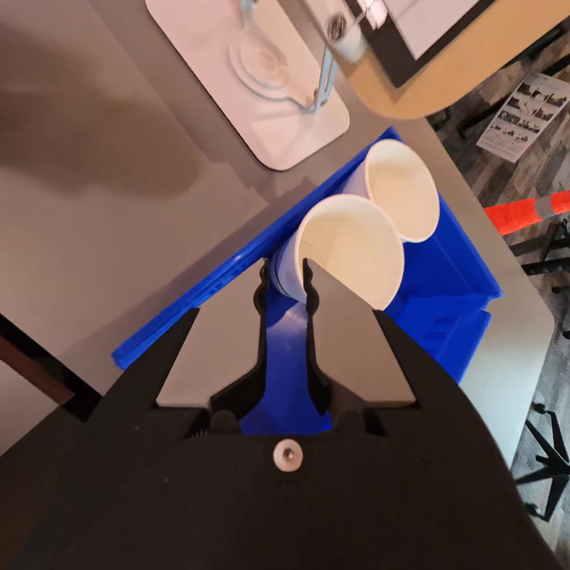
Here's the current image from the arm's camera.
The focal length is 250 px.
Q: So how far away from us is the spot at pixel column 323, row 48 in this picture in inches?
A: 13.6 inches
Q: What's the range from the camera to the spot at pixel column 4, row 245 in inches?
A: 7.4 inches
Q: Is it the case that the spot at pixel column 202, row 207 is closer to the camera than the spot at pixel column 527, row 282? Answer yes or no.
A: yes
